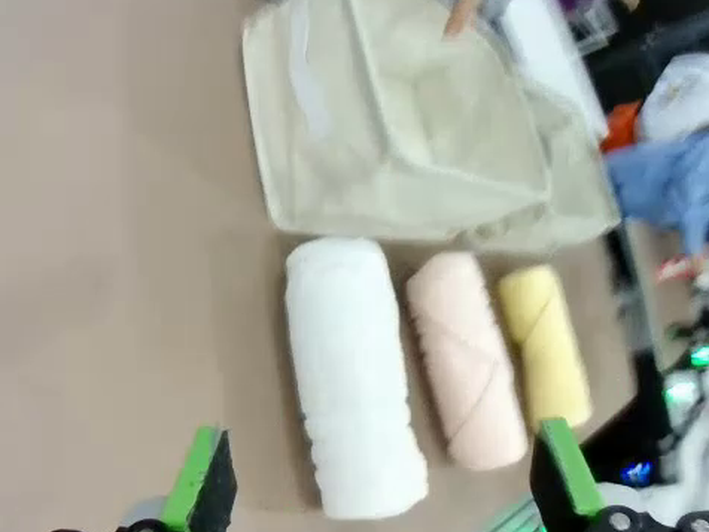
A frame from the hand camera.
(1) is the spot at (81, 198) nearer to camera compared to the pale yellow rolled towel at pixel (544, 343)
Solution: yes
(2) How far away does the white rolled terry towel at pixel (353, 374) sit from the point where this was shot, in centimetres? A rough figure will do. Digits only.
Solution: 37
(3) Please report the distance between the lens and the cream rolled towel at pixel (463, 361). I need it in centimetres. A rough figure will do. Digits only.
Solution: 49
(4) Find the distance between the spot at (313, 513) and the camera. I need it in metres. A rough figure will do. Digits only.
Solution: 0.38
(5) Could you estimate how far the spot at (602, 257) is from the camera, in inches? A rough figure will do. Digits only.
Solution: 43
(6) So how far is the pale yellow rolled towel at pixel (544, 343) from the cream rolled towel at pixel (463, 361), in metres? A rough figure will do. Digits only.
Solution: 0.19
